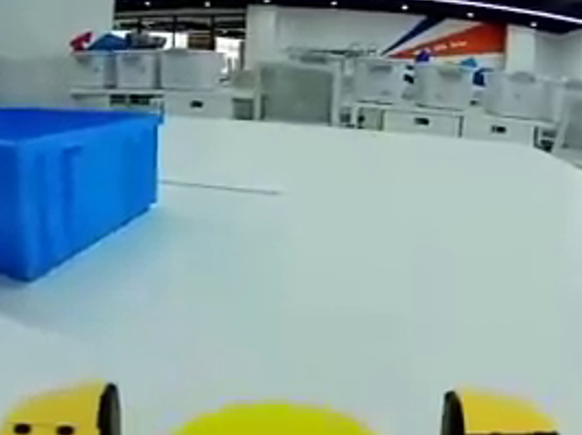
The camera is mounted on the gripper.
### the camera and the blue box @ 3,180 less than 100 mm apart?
no

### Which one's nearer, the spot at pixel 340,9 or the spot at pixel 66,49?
spot at pixel 66,49

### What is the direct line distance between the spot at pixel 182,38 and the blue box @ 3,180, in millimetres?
5614

